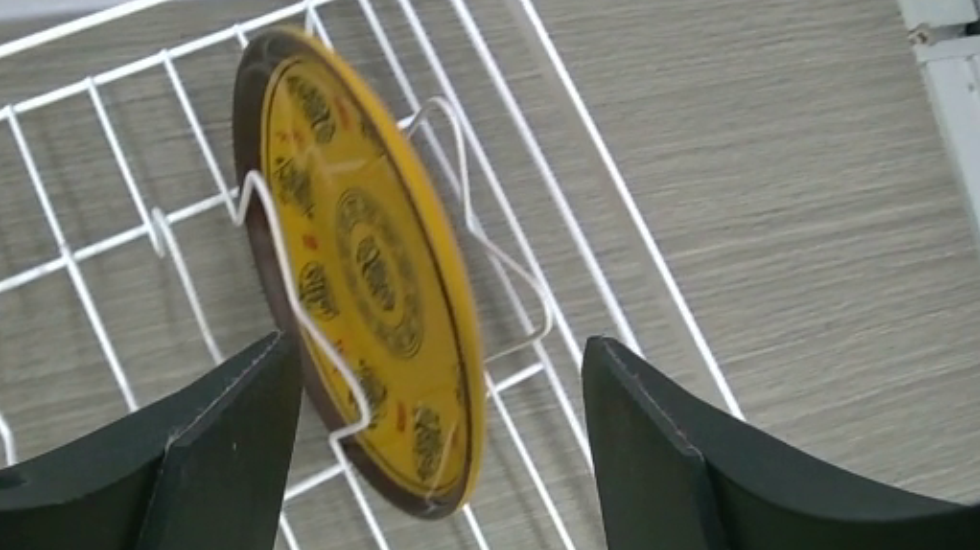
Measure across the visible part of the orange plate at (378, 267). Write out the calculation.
Physical size: about 14.3 cm
Edges: (275, 29), (464, 501)
Size in the image = sqrt((464 - 275)^2 + (501 - 29)^2) = 508 px
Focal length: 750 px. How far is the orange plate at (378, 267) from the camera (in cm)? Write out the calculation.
Depth = focal length * physical size / size in the image = 750 * 14.3 / 508 = 21.1 cm
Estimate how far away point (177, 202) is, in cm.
30.3
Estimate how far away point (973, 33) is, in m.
0.414
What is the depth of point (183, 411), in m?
0.100
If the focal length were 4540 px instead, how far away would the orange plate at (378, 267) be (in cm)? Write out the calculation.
Depth = focal length * physical size / size in the image = 4540 * 14.3 / 508 = 127.8 cm
